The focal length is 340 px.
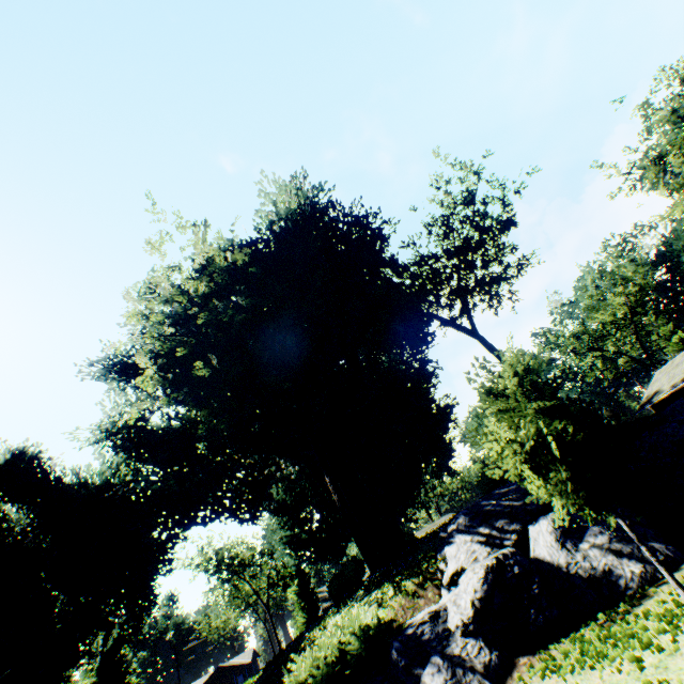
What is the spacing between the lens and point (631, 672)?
4836 mm

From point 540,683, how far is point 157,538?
2844 centimetres

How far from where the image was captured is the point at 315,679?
7828 millimetres

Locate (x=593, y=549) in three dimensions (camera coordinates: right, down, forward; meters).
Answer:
(5.83, 4.81, 7.92)

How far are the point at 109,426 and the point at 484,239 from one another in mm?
31380

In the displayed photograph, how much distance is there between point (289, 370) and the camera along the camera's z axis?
24672mm

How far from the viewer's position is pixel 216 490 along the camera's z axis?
24.3 m

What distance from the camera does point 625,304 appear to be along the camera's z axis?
4638cm

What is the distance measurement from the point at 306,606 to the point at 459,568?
62.6 meters

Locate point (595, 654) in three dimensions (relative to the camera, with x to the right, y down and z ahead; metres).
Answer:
(4.23, 5.21, 5.70)

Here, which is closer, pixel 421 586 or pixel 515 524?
pixel 515 524

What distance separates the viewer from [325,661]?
8.27 metres

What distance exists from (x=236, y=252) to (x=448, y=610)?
19.4 metres

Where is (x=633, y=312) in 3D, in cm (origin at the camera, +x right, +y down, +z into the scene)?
(4080, -412, 4791)

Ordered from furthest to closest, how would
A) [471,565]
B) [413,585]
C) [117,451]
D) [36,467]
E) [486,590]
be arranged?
[36,467] → [117,451] → [413,585] → [471,565] → [486,590]

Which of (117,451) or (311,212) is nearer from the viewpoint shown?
(311,212)

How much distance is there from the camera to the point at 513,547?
28.9 feet

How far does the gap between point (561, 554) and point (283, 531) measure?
106 feet

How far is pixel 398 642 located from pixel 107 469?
30236 mm

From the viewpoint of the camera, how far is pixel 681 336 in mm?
62031

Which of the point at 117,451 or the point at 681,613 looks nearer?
the point at 681,613

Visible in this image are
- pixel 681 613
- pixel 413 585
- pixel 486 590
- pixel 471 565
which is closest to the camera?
pixel 681 613

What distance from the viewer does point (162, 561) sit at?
2866 cm
